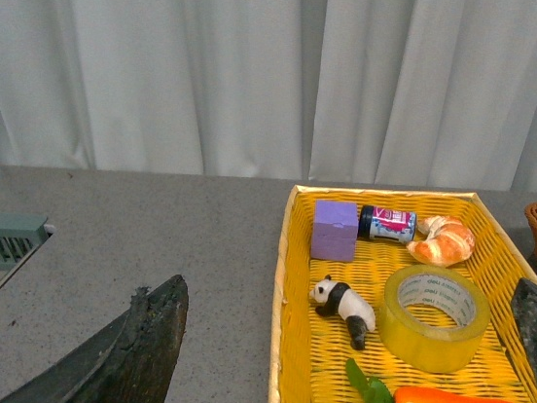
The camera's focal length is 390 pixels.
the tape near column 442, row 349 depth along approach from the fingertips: 0.18 metres.
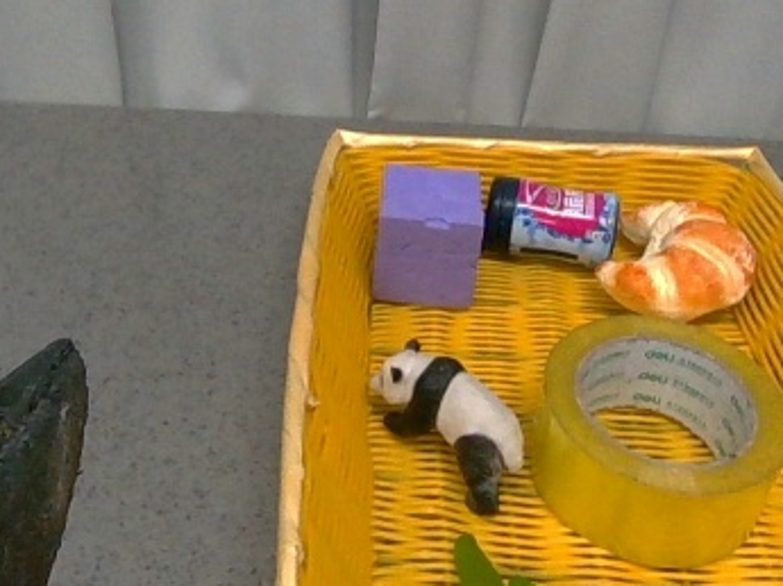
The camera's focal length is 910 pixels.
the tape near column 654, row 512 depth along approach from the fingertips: 0.18 metres.
